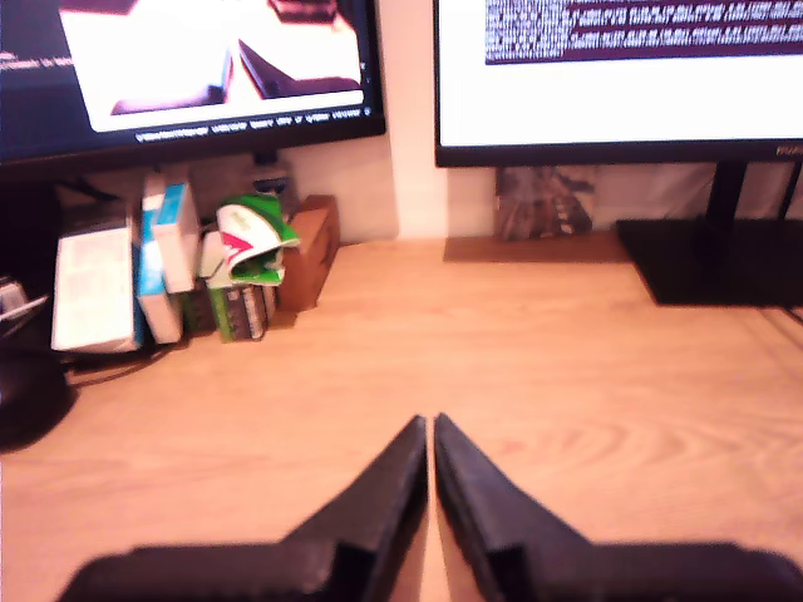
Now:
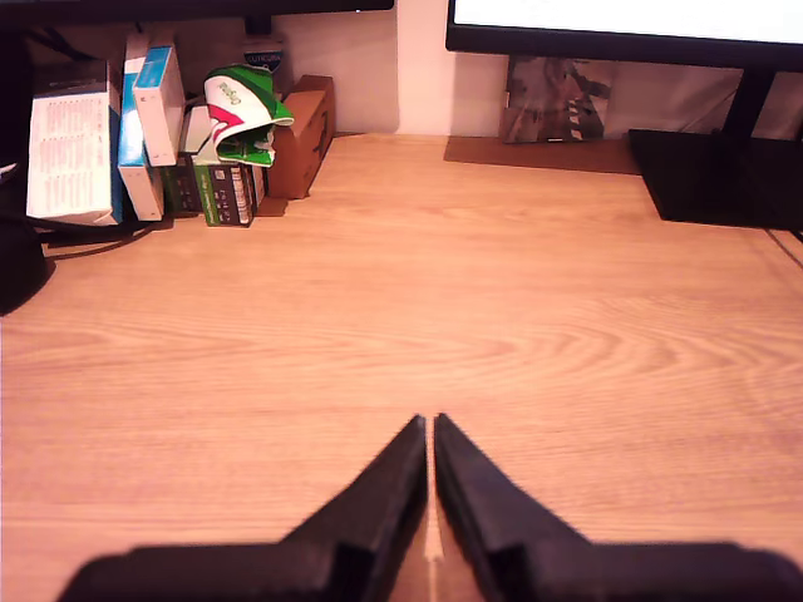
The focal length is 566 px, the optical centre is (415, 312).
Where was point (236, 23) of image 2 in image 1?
[245, 157]
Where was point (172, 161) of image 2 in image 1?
[188, 286]
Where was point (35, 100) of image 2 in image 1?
[62, 240]
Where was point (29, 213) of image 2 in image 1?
[54, 346]
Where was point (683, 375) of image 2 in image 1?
[692, 464]
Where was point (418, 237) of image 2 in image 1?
[422, 339]
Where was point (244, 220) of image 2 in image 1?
[256, 335]
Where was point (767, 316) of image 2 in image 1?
[769, 397]
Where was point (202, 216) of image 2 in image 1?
[217, 333]
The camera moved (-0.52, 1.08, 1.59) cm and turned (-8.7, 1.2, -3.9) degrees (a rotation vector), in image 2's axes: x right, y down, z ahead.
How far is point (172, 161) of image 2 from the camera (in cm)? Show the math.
In image 1: (188, 286)
Lens distortion: small
With the camera's turn undone = (188, 286) rotated by (8.7, -1.2, 3.9) degrees = (175, 182)
Parallax in y = 182 - 161 = 21 px
Pixels from centre = 182 - 312 = -130 px
Depth = (focal length * move down - pixels from centre * move ahead) / parallax = (566 * 1.08 - (-130) * 1.59) / 21 = (611.28 - (-206.7)) / 21 = 817.98 / 21 = 39.0 cm
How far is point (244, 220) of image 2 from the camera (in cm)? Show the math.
In image 1: (256, 335)
Lens distortion: small
With the camera's turn undone = (256, 335) rotated by (8.7, -1.2, 3.9) degrees = (244, 237)
Parallax in y = 237 - 220 = 17 px
Pixels from centre = 237 - 312 = -75 px
Depth = (focal length * move down - pixels from centre * move ahead) / parallax = (566 * 1.08 - (-75) * 1.59) / 17 = (611.28 - (-119.25)) / 17 = 730.53 / 17 = 43.0 cm
